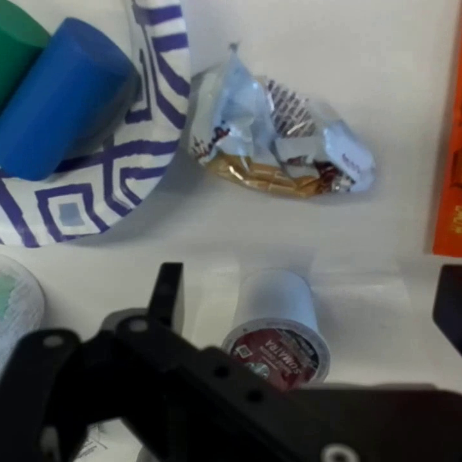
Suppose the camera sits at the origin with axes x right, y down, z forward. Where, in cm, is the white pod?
2.4, 3.7, 19.8
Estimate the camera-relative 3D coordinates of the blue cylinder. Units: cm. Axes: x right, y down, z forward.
-5.8, -5.1, 17.4
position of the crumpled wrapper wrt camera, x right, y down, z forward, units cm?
2.4, -3.8, 18.3
